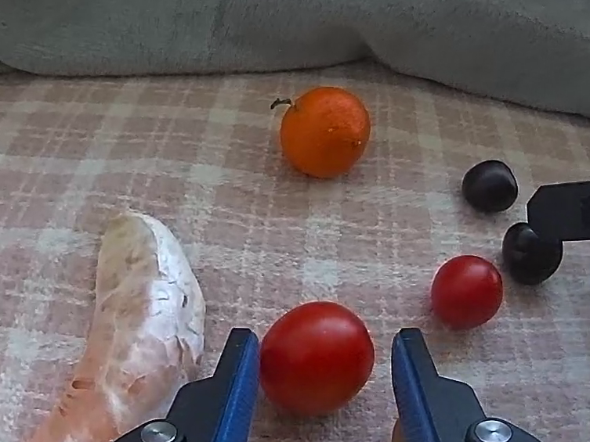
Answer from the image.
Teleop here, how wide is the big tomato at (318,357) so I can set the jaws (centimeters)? The big tomato at (318,357): about 3.4 cm.
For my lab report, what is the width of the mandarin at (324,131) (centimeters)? Roughly 3.7 cm.
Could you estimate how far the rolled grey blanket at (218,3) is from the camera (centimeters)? 21.1 cm, roughly.
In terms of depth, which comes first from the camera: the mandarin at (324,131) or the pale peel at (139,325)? That's the pale peel.
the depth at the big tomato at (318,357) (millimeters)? The depth is 120 mm.
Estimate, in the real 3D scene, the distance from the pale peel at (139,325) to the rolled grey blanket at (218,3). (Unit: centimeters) Looks like 16.2 cm.
